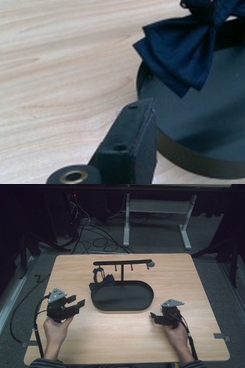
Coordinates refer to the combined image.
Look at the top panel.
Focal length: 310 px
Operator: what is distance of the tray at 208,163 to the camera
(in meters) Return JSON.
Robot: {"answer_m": 0.220}
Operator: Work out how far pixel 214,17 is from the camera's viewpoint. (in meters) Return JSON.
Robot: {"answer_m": 0.196}
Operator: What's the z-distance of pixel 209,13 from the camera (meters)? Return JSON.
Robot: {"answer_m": 0.192}
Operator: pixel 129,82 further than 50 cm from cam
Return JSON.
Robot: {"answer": false}
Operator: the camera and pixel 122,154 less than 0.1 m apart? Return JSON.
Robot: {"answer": true}
